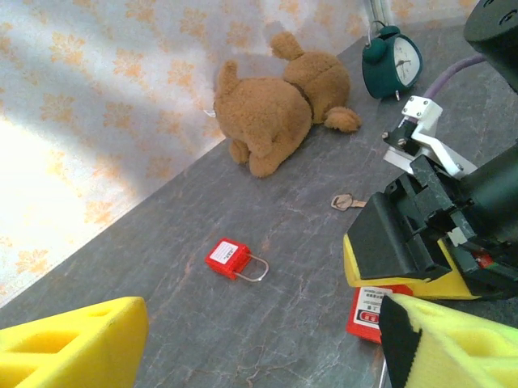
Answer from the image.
Which is closer to the fingertips of the gripper in this image, the teddy bear or the key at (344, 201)?
key
Which way, left or right, should the key be dragged across the image to reach the red padlock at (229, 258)?
left
From the red padlock, is the teddy bear down or up in the frame?
up
Would the fingertips end up short of the red padlock if the gripper moved forward exactly 9.7 cm? (yes/no)
yes
